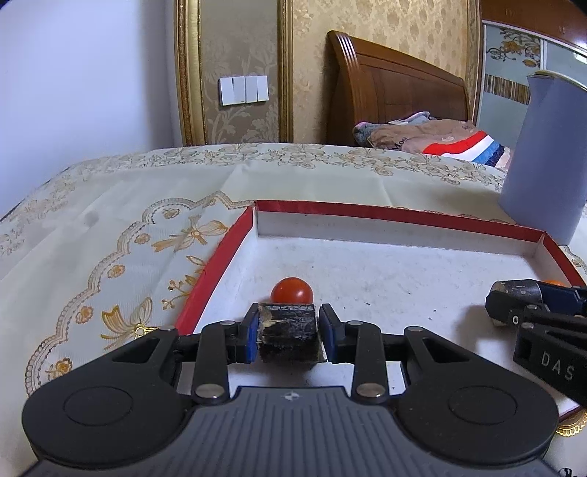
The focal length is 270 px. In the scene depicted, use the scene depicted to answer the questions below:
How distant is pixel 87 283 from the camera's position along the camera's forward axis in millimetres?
194

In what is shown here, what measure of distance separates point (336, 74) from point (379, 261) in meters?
1.087

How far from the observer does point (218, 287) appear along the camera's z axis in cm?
17.2

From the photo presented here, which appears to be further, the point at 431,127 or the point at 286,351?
the point at 431,127

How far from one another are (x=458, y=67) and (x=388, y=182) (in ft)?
7.958

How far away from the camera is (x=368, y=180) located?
0.366 m

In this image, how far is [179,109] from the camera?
668mm

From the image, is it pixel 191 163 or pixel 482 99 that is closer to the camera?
pixel 191 163

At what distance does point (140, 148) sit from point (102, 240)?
0.612 metres

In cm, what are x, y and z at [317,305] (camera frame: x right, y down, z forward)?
(1.8, 4.1, 18.3)

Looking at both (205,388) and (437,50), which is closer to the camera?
(205,388)

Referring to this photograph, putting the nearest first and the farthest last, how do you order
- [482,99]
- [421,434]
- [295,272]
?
1. [421,434]
2. [295,272]
3. [482,99]

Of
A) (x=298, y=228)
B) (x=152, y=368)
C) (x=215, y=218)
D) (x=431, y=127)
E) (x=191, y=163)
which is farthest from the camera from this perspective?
(x=431, y=127)

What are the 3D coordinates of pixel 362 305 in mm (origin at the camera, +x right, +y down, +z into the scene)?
(49, 42, 182)

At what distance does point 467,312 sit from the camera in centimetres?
17.1

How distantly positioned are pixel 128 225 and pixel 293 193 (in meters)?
0.195

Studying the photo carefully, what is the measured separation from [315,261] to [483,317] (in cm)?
14.3

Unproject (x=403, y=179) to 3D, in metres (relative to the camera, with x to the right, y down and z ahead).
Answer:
(0.165, -0.095, 0.373)

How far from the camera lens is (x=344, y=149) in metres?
0.486

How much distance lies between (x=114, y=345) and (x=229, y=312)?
8.6 cm

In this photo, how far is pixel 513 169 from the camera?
294mm

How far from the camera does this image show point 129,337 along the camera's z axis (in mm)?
149

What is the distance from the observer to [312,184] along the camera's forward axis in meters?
0.345
